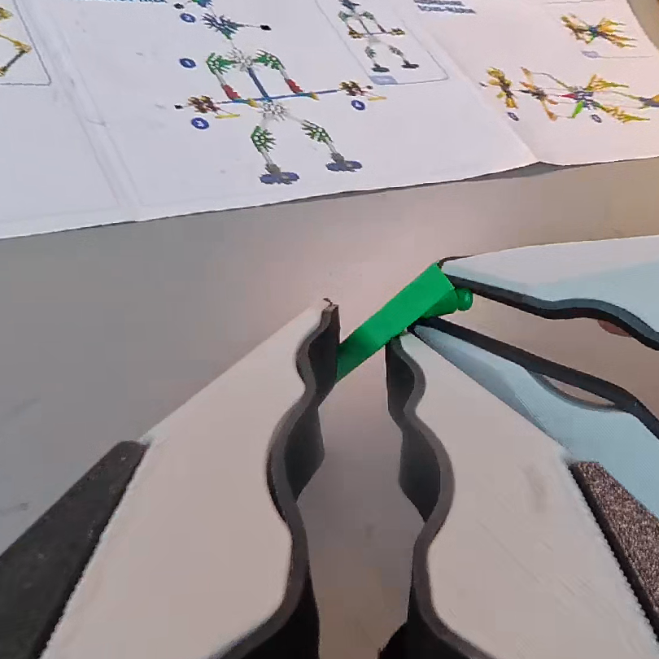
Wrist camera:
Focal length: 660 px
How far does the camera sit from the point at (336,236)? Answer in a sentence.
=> Looking through the camera, the point at (336,236) is about 25.4 cm away.
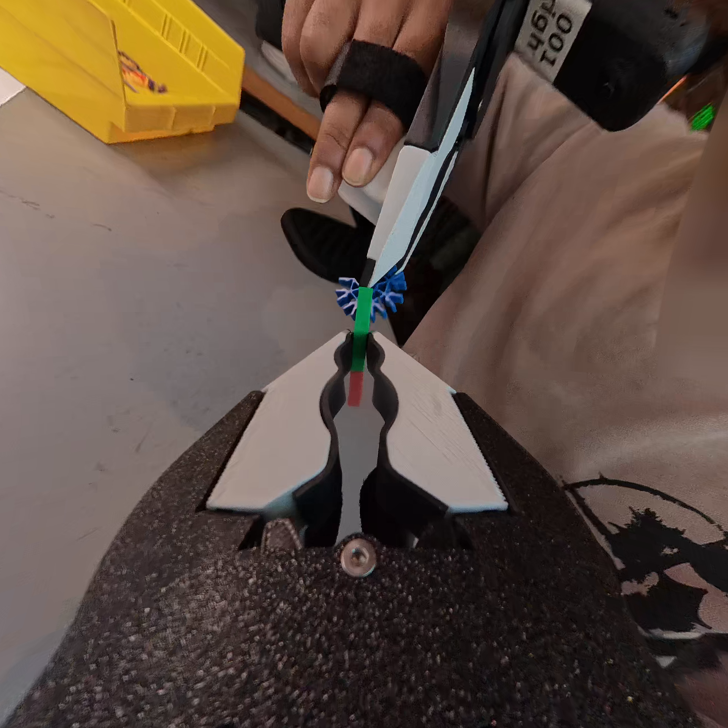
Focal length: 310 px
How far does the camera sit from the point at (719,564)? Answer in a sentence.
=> Looking through the camera, the point at (719,564) is about 19.8 cm away.
